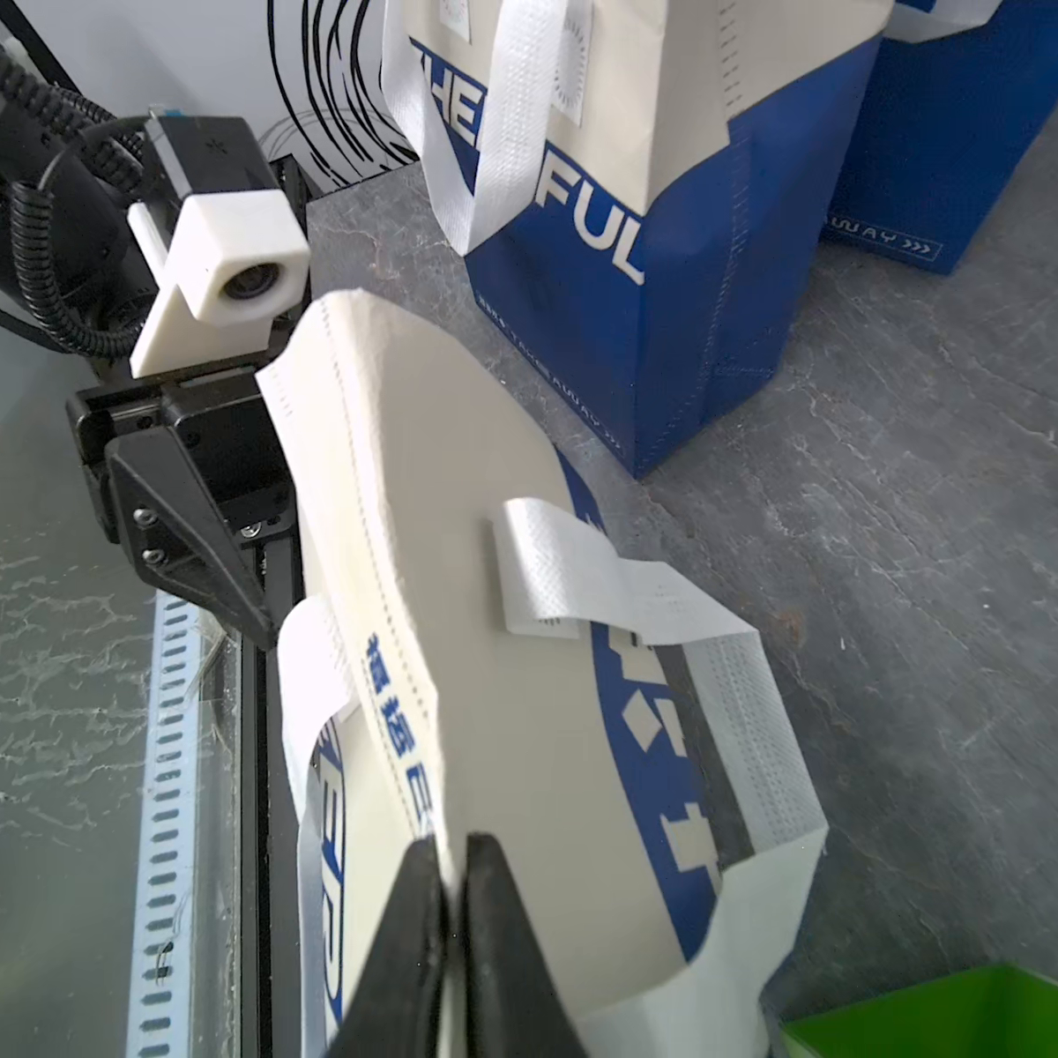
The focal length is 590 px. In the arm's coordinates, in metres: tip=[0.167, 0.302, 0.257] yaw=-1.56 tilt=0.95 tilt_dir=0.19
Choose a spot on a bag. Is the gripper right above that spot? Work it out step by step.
Bag: pixel (625, 137)
Spot straight below the gripper: (457, 864)
Gap right in the image ≈ 0.050 m
Gap up in the image ≈ 0.206 m
Image right, in the arm's axes = (cos(yaw), sin(yaw)) = (cos(-1.56), sin(-1.56)) = (0.011, -1.000)
Image up, in the arm's axes = (-sin(yaw), cos(yaw)) = (1.000, 0.011)
Move = gap right × image right + gap up × image up = 0.050 × (0.011, -1.000) + 0.206 × (1.000, 0.011) = (0.207, -0.048) m
Goal = tip + move = (0.167, 0.302) + (0.207, -0.048) = (0.374, 0.254) m
Length of the move = √(0.207² + (-0.048)²) = 0.212 m
Lined up (within 0.02 m)? 0.212 ≥ 0.02, so no
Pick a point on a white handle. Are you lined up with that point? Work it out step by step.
White handle: pixel (513, 34)
Spot straight below the gripper: (457, 864)
Gap right in the image ≈ 0.016 m
Gap up in the image ≈ 0.235 m
Image right, in the arm's axes = (cos(yaw), sin(yaw)) = (cos(-1.56), sin(-1.56)) = (0.011, -1.000)
Image up, in the arm's axes = (-sin(yaw), cos(yaw)) = (1.000, 0.011)
Move = gap right × image right + gap up × image up = 0.016 × (0.011, -1.000) + 0.235 × (1.000, 0.011) = (0.235, -0.013) m
Goal = tip + move = (0.167, 0.302) + (0.235, -0.013) = (0.402, 0.289) m
Length of the move = √(0.235² + (-0.013)²) = 0.235 m
Lined up (within 0.02 m)? 0.235 ≥ 0.02, so no
